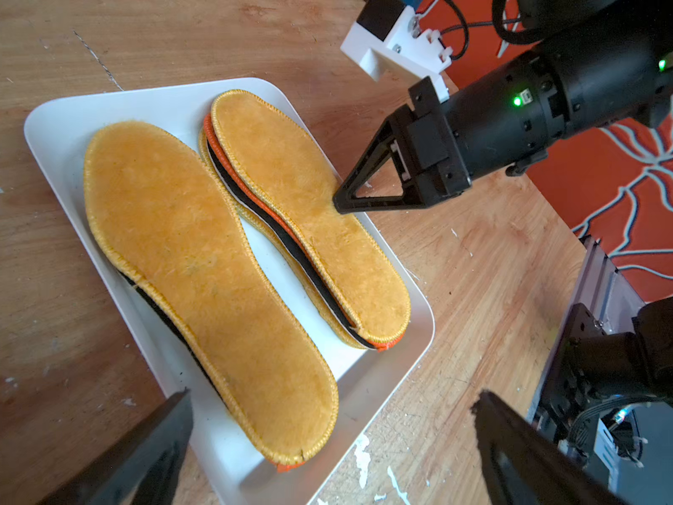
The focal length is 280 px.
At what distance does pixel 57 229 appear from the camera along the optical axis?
0.177 meters

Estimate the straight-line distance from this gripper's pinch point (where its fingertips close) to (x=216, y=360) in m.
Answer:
0.091

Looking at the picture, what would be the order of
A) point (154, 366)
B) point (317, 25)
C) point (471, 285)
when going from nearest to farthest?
point (154, 366)
point (471, 285)
point (317, 25)

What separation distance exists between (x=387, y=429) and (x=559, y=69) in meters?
0.249

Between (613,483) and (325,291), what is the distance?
0.386 metres

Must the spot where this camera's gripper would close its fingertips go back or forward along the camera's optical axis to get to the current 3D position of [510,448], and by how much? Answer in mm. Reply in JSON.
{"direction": "back", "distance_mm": 18}

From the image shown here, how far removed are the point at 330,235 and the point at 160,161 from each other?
131mm

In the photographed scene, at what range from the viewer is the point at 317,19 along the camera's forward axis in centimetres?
41.7

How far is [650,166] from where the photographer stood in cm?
47.0

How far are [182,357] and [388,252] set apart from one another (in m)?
0.171

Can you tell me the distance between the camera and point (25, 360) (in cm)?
15.0

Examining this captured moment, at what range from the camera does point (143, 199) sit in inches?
6.84

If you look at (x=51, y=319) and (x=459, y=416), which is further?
(x=459, y=416)

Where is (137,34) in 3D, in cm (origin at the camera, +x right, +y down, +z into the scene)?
(-19.1, -19.7, 26.1)

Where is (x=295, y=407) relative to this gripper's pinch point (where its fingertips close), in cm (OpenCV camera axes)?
(-2.2, 3.8, 7.2)

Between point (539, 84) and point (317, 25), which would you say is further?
point (317, 25)

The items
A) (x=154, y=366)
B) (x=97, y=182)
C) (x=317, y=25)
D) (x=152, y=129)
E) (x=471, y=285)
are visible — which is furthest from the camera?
(x=317, y=25)

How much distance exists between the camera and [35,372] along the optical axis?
15.0cm

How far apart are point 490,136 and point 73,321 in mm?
270

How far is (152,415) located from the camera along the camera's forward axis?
7.9cm

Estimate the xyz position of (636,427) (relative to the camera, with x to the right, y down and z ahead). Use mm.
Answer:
(385, 211, 377)

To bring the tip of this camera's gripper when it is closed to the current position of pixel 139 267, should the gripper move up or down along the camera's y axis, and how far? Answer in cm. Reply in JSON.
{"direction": "up", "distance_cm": 4.0}

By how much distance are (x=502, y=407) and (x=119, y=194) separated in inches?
8.47

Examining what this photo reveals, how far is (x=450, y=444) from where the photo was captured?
0.249m

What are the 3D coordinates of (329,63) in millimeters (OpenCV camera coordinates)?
(-9, -247, 387)

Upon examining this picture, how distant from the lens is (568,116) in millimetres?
159

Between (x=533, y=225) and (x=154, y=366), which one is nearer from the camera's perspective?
(x=154, y=366)
